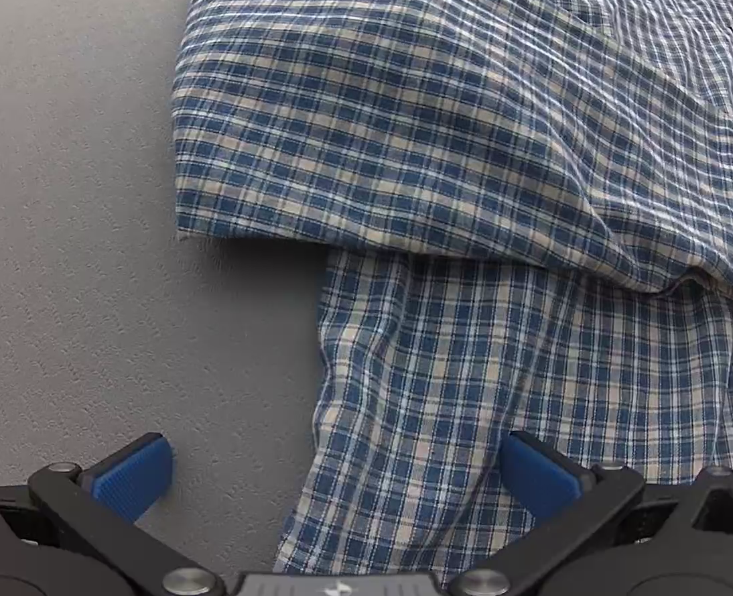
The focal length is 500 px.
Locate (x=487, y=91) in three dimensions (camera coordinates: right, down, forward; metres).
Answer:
(0.042, -0.070, 0.158)

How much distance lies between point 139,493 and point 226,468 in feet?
0.12

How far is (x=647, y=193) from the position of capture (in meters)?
0.18

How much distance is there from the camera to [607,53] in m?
0.20

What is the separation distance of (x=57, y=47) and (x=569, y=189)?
25.9 cm

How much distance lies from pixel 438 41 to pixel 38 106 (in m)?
0.19

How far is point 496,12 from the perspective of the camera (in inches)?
7.19

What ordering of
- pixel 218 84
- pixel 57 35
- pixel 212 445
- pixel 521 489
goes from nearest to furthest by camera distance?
pixel 521 489
pixel 212 445
pixel 218 84
pixel 57 35

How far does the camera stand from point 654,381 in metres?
0.16

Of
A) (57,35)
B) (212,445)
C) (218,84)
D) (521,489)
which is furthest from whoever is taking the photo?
(57,35)

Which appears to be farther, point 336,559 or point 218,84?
point 218,84

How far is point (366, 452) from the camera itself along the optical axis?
143mm

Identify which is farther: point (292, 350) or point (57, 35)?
point (57, 35)

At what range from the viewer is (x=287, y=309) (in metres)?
0.16

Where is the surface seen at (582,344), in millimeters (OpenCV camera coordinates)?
(75, 15, 161)

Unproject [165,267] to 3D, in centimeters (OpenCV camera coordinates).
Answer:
(-6.9, -1.1, 16.3)

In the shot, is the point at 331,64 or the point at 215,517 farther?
the point at 331,64

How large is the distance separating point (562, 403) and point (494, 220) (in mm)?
64

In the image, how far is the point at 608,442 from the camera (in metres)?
0.15

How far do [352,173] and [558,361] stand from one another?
0.304 ft

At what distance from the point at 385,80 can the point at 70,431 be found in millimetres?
160

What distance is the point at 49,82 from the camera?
0.647ft

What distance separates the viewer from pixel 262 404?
148 mm
